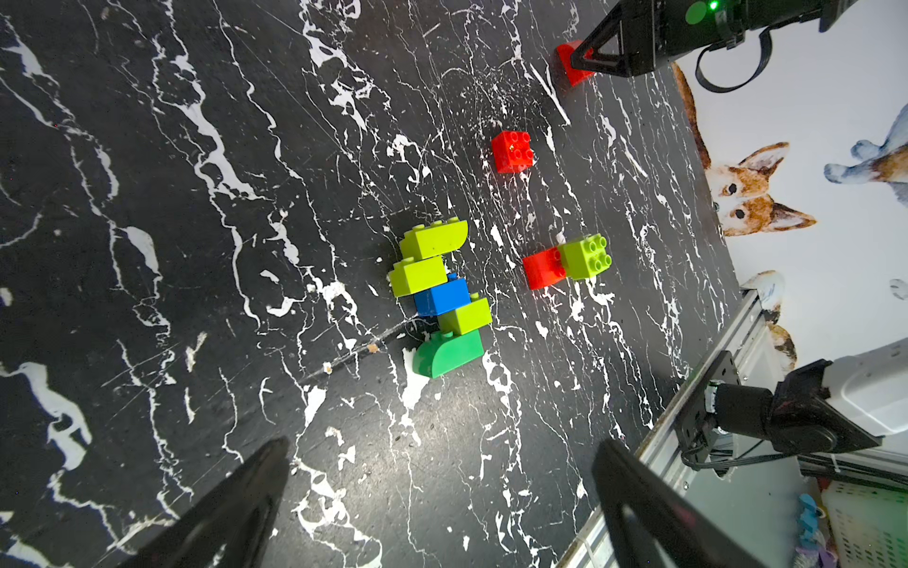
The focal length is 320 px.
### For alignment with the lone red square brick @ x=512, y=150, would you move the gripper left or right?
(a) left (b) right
b

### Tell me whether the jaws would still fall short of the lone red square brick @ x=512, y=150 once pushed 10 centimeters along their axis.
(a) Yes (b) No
a

